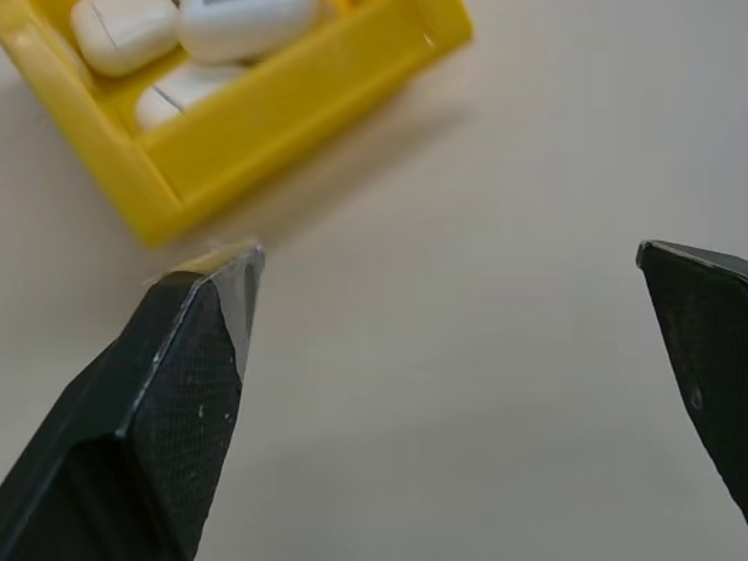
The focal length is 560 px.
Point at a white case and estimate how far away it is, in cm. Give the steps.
Location: (125, 23)
Endpoints: (80, 48), (172, 2)
Size in pixels = √((172 − 80)² + (48 − 2)²) = 103 px
Physical size ≈ 4.0 cm
Depth = focal length × physical size / size in pixels = 560 × 4.0 / 103 = 21.7 cm
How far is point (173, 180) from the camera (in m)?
0.151
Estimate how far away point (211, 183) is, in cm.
15.4
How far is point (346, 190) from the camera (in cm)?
19.4
